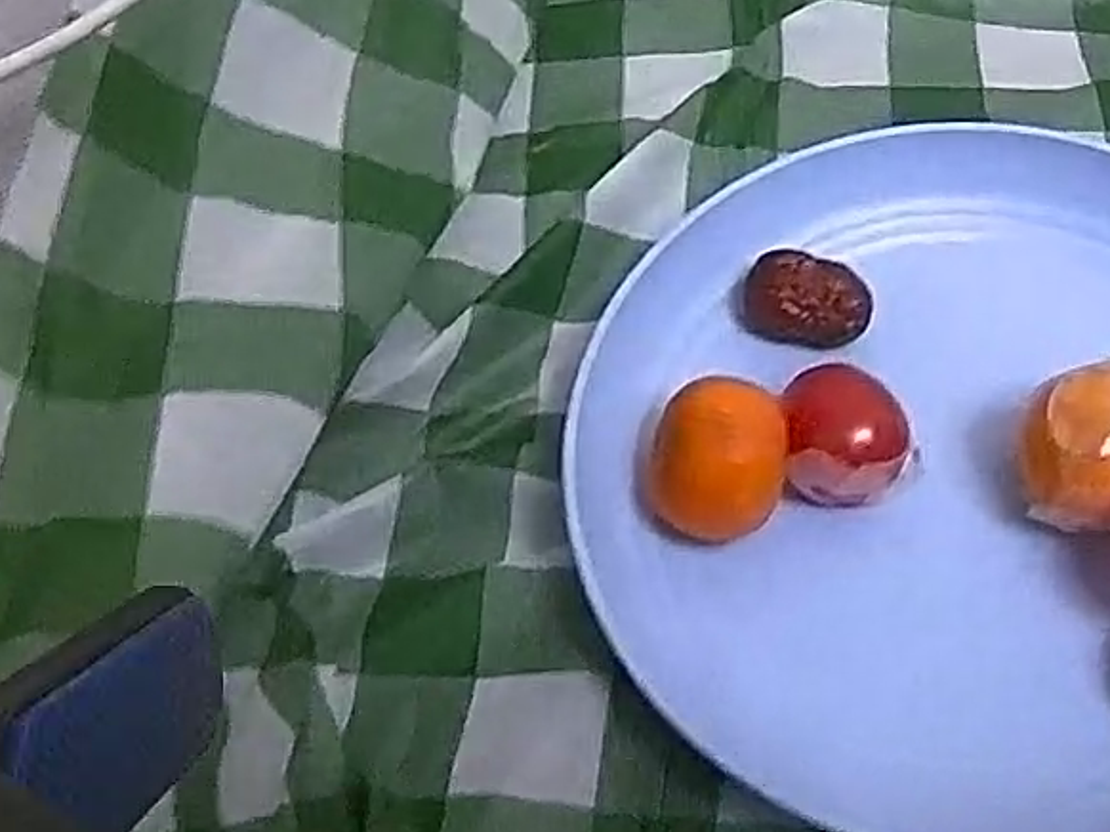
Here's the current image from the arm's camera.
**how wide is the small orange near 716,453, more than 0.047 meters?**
Nope

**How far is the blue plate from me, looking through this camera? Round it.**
It's about 0.30 meters away.

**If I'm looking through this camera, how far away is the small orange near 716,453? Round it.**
It's about 0.31 meters away.

